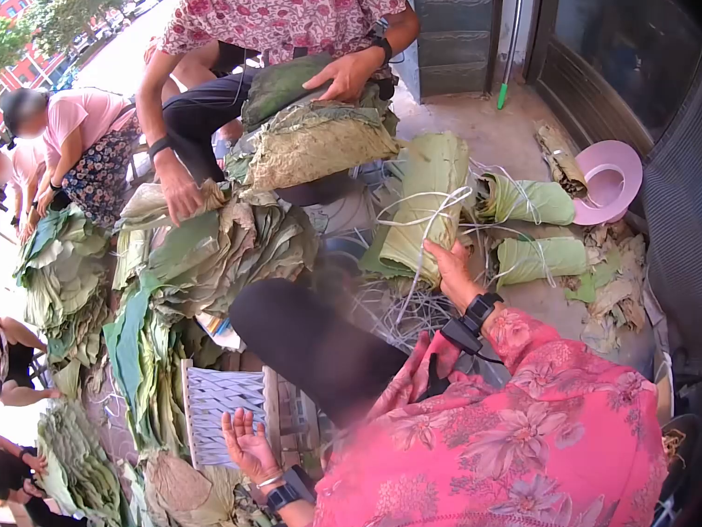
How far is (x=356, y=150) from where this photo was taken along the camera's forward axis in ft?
1.401

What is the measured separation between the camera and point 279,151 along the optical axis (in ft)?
1.299

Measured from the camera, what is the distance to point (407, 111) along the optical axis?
0.919m

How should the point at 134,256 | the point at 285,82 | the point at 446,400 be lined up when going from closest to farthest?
the point at 446,400
the point at 285,82
the point at 134,256

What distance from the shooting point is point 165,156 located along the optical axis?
494mm

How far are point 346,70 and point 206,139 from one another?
0.536 metres

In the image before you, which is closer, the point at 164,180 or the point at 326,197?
the point at 164,180

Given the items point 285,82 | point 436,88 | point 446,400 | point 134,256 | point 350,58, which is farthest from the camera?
point 134,256

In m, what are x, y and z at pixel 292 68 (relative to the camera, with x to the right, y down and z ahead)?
(-0.115, -0.407, 0.485)

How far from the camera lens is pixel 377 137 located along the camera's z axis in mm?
436

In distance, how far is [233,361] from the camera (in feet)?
2.400

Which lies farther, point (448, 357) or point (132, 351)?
point (132, 351)

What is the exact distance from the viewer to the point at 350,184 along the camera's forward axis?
0.889 metres

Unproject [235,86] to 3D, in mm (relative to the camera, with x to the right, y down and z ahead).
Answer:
(-298, -472, 605)

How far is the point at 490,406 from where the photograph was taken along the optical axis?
0.725 feet

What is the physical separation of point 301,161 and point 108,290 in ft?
3.548

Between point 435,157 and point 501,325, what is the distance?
1.086ft

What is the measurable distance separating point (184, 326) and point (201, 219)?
28.9 cm

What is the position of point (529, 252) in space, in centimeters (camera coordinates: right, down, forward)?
(43.6, -2.4, 59.7)

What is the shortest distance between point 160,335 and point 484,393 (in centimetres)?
72.4

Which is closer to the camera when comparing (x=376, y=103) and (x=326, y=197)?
(x=376, y=103)

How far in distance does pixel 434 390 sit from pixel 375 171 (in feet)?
2.359

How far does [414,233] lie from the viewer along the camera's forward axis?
52.1 centimetres
